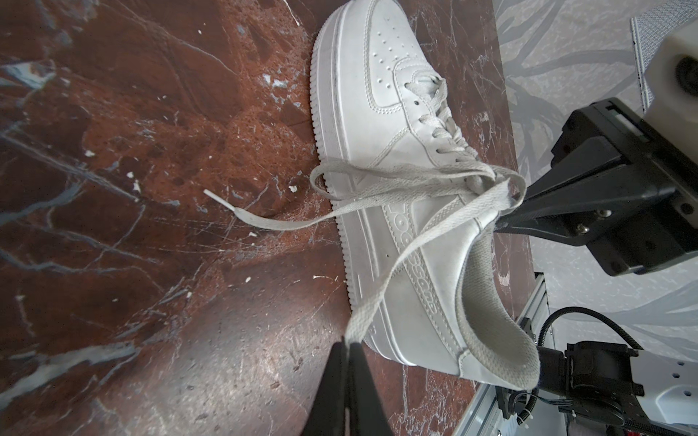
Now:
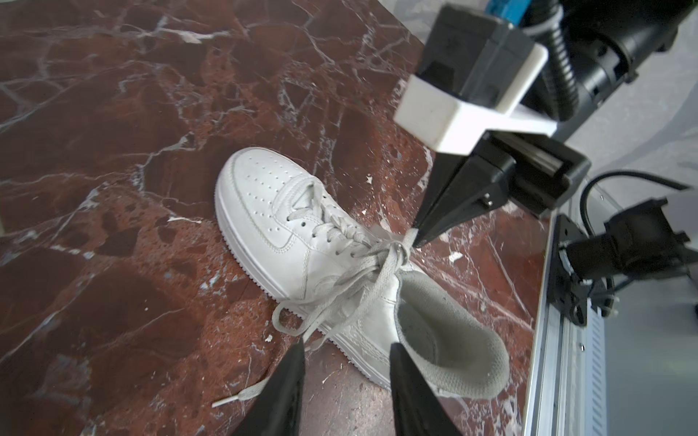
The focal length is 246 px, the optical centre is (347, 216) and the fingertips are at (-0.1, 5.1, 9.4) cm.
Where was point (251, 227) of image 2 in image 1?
[360, 65]
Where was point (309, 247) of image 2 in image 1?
[410, 127]
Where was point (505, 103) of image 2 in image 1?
out of view
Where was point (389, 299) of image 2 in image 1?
[480, 222]
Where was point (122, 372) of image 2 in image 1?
[130, 58]
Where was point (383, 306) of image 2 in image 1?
[470, 226]
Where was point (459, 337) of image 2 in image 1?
[487, 324]
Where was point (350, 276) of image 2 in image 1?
[452, 172]
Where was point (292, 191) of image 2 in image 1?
[423, 67]
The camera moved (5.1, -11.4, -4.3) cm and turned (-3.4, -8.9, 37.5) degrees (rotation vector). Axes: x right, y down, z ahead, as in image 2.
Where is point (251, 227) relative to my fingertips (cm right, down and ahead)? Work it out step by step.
Same point in image 1: (360, 65)
Lens distortion: small
Corrected for the turn = (360, 65) rotated by (3.4, 8.9, -37.5) degrees = (294, 59)
Disparity in y = 59 - 227 = -168 px
Pixels from centre = 59 - 216 = -157 px
Depth = (focal length · move down - pixels from centre · move ahead) / disparity = (246 · (-11.4) - (-157) · (-4.3)) / (-168) = (-2804.4 - 675.1) / (-168) = -3479.5 / (-168) = 20.7 cm
Right of the camera = (x - centre x) · depth / focal length = (251 - 347) · 20.7 / 246 = -8.1 cm
Down from the camera = (y - centre y) · depth / focal length = (227 - 216) · 20.7 / 246 = 0.9 cm
From the fingertips = (right, down, depth) - fingertips = (-8.1, 0.9, 20.7) - (-0.1, 5.1, 9.4) = (-8.0, -4.2, 11.3) cm
Would closing now pinch that exact spot? no
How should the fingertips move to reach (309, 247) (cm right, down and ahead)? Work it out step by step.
Same point in image 1: (410, 127)
Lens distortion: small
Corrected for the turn = (410, 127) rotated by (3.4, 8.9, -37.5) degrees = (374, 74)
Disparity in y = 74 - 247 = -173 px
Pixels from centre = 74 - 216 = -142 px
Depth = (focal length · move down - pixels from centre · move ahead) / disparity = (246 · (-11.4) - (-142) · (-4.3)) / (-173) = (-2804.4 - 610.6) / (-173) = -3415 / (-173) = 19.7 cm
Right of the camera ≈ -3.0 cm
Down from the camera ≈ 2.3 cm
From the fingertips = (right, down, depth) - fingertips = (-3.0, 2.3, 19.7) - (-0.1, 5.1, 9.4) = (-2.9, -2.8, 10.3) cm
Would closing now pinch that exact spot? no
